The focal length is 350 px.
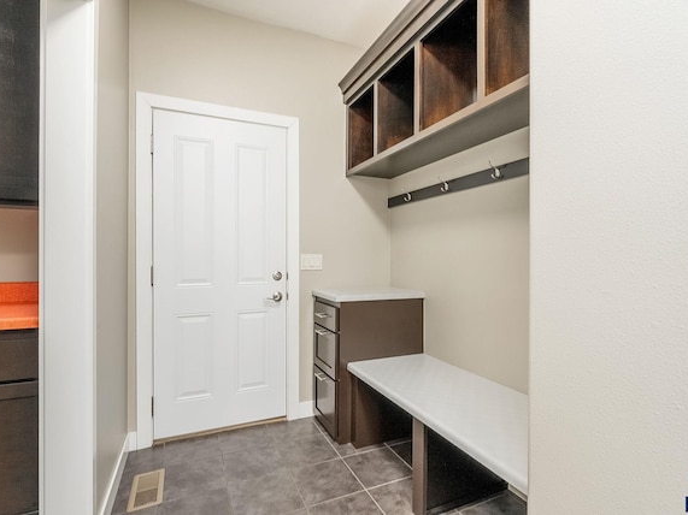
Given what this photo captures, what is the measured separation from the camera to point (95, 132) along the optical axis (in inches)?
56.2

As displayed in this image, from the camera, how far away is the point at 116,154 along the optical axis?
6.11ft

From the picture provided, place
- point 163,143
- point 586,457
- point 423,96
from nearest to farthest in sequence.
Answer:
1. point 586,457
2. point 423,96
3. point 163,143

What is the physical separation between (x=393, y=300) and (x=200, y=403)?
1.46 metres

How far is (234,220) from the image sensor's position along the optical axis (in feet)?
7.96

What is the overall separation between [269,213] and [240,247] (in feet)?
1.03

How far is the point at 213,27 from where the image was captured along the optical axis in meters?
2.38

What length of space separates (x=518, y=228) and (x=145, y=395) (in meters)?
2.39

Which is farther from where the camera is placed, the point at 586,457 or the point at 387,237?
the point at 387,237

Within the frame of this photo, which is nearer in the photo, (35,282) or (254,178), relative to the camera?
(35,282)

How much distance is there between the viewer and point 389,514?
1.59 m

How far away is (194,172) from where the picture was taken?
2342 millimetres

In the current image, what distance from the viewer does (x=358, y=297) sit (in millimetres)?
2196

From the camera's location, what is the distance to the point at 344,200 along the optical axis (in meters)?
2.74

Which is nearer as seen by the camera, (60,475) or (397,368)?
(60,475)

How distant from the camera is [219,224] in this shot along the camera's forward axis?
2.39 meters

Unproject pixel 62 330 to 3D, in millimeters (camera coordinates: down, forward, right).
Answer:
(274, 1346, -1061)

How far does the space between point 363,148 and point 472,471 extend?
7.19 feet

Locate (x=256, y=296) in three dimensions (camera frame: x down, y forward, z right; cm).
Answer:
(28, 249, -62)

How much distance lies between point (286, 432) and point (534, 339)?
6.40 ft

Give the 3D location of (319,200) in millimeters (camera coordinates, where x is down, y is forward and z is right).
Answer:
(-436, 2664, -180)

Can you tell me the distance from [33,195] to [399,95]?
2065 millimetres

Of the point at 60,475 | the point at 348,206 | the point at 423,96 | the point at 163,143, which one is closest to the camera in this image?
the point at 60,475
